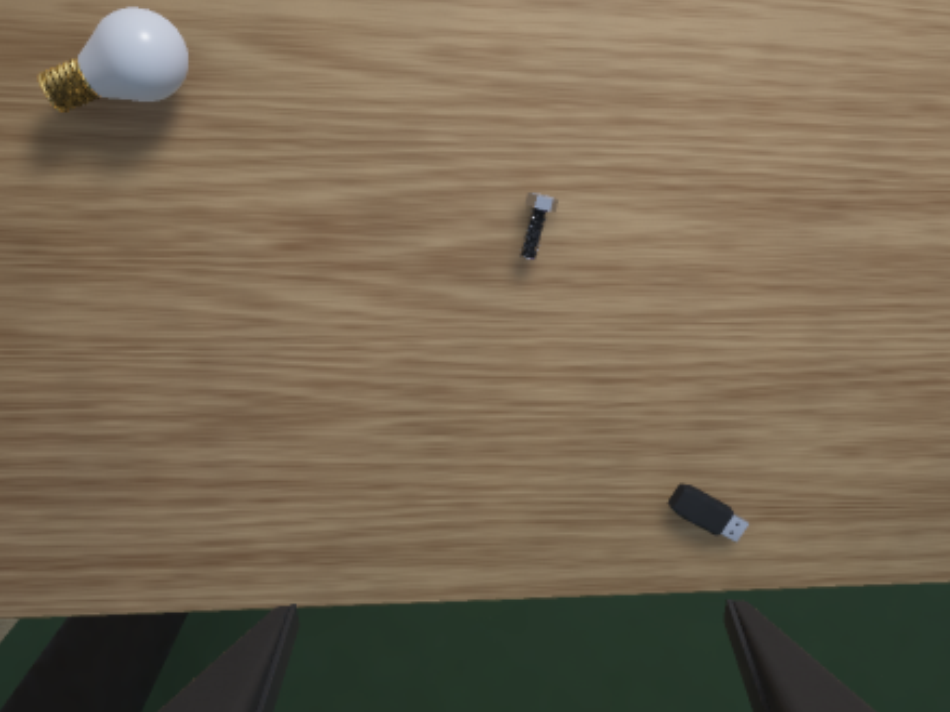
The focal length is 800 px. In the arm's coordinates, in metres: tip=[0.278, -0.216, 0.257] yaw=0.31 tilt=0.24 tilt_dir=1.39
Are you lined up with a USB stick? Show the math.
USB stick: pixel (706, 511)
Spot straight below the gripper: (448, 322)
Gap right in the picture ~ 0.127 m
Gap up in the picture ~ -0.099 m
Picture right, in the arm's axes = (cos(yaw), sin(yaw)) = (cos(0.31), sin(0.31)) = (0.952, 0.305)
Picture up, in the arm's axes = (-sin(yaw), cos(yaw)) = (-0.305, 0.952)
Move = gap right * picture right + gap up * picture up = 0.127 * (0.952, 0.305) + (-0.099) * (-0.305, 0.952) = (0.151, -0.056) m
Goal = tip + move = (0.278, -0.216) + (0.151, -0.056) = (0.429, -0.272) m
Length of the move = sqrt(0.151**2 + (-0.056)**2) = 0.161 m
Lined up (within 0.02 m)? 0.161 >= 0.02, so no
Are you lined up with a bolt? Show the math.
Bolt: pixel (535, 221)
Spot straight below the gripper: (448, 322)
Gap right in the picture ~ 0.040 m
Gap up in the picture ~ 0.047 m
Picture right, in the arm's axes = (cos(yaw), sin(yaw)) = (cos(0.31), sin(0.31)) = (0.952, 0.305)
Picture up, in the arm's axes = (-sin(yaw), cos(yaw)) = (-0.305, 0.952)
Move = gap right * picture right + gap up * picture up = 0.040 * (0.952, 0.305) + 0.047 * (-0.305, 0.952) = (0.024, 0.057) m
Goal = tip + move = (0.278, -0.216) + (0.024, 0.057) = (0.302, -0.159) m
Length of the move = sqrt(0.024**2 + 0.057**2) = 0.062 m
Lined up (within 0.02 m)? 0.062 >= 0.02, so no
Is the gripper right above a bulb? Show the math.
Bulb: pixel (122, 63)
Spot straight below the gripper: (448, 322)
Gap right in the picture ~ -0.120 m
Gap up in the picture ~ 0.111 m
Picture right, in the arm's axes = (cos(yaw), sin(yaw)) = (cos(0.31), sin(0.31)) = (0.952, 0.305)
Picture up, in the arm's axes = (-sin(yaw), cos(yaw)) = (-0.305, 0.952)
Move = gap right * picture right + gap up * picture up = -0.120 * (0.952, 0.305) + 0.111 * (-0.305, 0.952) = (-0.148, 0.069) m
Goal = tip + move = (0.278, -0.216) + (-0.148, 0.069) = (0.130, -0.147) m
Length of the move = sqrt((-0.148)**2 + 0.069**2) = 0.163 m
Lined up (within 0.02 m)? 0.163 >= 0.02, so no
